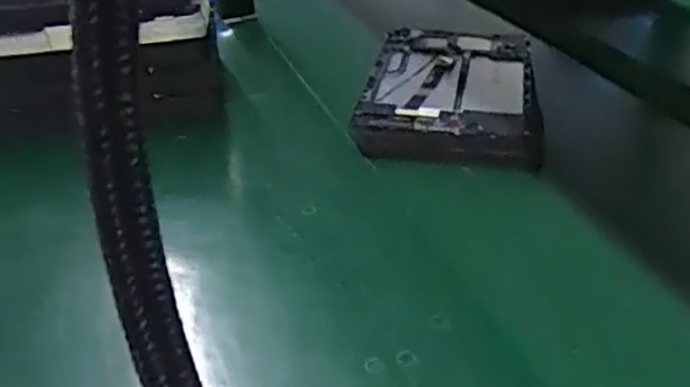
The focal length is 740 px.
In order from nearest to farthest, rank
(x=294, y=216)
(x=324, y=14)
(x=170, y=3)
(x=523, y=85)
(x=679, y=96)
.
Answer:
(x=294, y=216), (x=170, y=3), (x=523, y=85), (x=679, y=96), (x=324, y=14)

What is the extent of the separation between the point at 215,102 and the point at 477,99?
0.241 meters

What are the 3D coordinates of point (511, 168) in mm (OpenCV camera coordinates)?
(140, -21, 624)

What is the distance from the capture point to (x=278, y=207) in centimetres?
54.8

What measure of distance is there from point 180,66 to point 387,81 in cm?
20.1

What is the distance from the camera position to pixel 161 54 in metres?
0.644

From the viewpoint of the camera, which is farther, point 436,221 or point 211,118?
point 211,118

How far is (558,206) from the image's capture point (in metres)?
0.576

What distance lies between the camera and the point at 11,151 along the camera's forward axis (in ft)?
2.162

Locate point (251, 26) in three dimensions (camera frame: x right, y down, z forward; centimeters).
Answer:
(-11.1, -19.9, 86.4)

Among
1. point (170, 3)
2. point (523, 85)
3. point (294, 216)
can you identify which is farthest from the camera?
point (523, 85)

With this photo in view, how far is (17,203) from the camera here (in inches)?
26.41

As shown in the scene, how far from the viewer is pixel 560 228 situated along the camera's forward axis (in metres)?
0.548

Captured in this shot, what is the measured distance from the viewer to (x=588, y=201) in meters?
1.155

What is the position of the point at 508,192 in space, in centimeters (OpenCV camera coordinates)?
(13.2, -0.1, 60.5)

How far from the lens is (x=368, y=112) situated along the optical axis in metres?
0.653

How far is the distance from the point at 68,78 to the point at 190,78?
0.340ft

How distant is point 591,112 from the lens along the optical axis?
43.64 inches

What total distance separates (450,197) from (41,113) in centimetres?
36.4

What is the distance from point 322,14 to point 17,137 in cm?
49.8

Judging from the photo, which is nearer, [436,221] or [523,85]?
[436,221]

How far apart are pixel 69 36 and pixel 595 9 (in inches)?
27.84

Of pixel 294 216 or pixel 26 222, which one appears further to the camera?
pixel 26 222
